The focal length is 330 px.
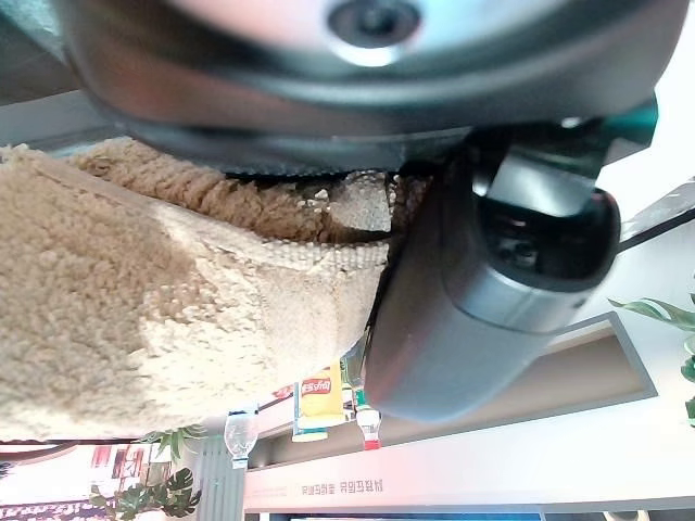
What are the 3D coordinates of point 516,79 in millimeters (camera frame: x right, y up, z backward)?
(24, 31, -51)

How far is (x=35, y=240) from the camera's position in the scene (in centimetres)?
7.0

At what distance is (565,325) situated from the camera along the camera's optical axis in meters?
0.07

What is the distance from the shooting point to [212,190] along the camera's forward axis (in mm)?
70

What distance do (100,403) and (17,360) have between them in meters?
0.02

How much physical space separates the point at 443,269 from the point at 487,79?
1.29 inches

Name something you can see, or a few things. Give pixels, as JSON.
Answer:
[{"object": "cloth", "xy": [163, 315]}]

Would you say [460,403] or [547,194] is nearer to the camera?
[547,194]

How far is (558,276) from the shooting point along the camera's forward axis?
5.8 centimetres

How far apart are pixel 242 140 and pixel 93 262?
0.151 feet

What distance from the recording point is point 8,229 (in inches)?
2.73

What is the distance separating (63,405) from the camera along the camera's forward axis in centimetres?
7.7

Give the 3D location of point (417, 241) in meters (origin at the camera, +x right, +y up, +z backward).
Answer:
(0.012, 0.008, -0.074)

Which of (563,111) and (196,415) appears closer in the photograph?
(563,111)

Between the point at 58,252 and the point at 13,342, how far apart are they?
0.02 metres

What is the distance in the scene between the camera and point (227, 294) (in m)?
0.07

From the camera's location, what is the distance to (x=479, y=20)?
0.143ft

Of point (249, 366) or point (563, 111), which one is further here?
point (249, 366)
